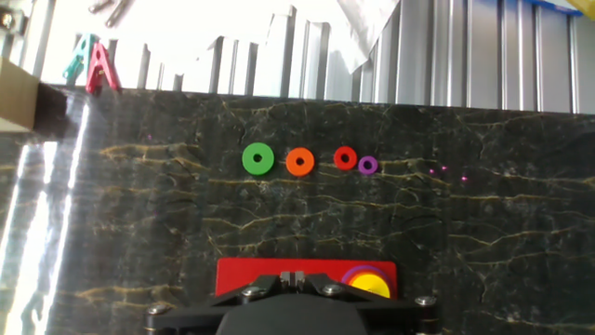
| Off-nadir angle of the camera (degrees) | 10 degrees |
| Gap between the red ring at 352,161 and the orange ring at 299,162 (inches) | 0.8 inches |
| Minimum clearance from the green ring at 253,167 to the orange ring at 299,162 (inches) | 0.5 inches |
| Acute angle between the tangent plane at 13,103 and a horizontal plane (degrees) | 90 degrees |
